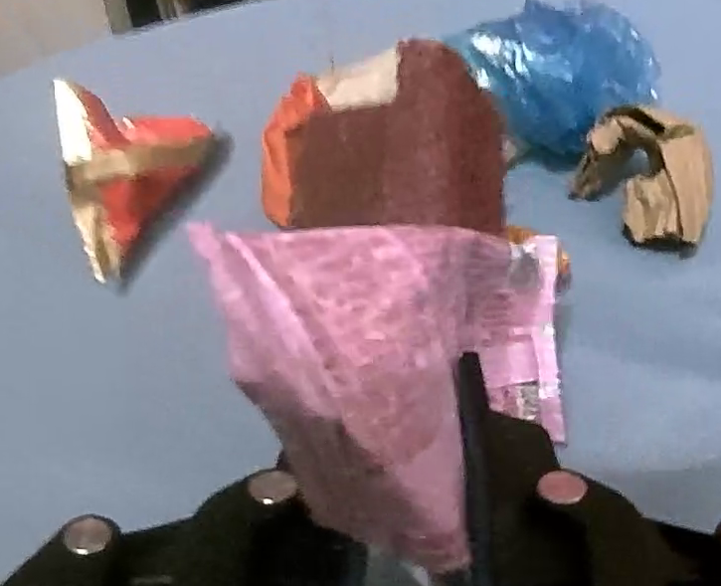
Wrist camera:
estimated depth of the point at column 134, row 268 ... 24 centimetres
distance to the point at column 356, row 89 minus distance to the point at column 632, row 370 ... 6 centimetres
the point at column 609, row 259 or the point at column 221, row 535 farther away ... the point at column 609, row 259
